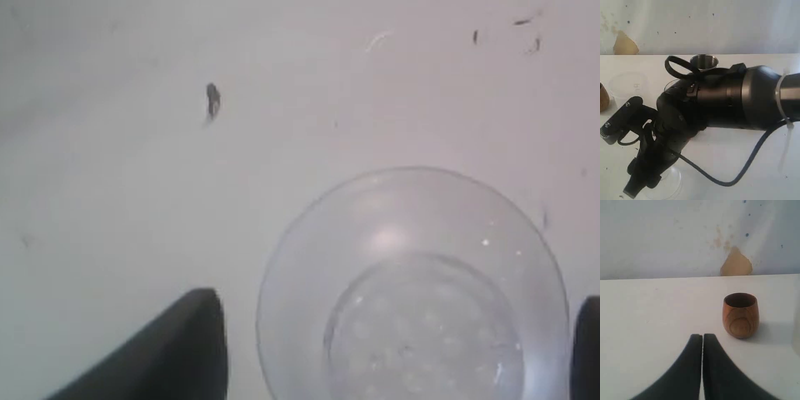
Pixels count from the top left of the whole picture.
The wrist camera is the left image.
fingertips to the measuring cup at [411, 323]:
9 centimetres.
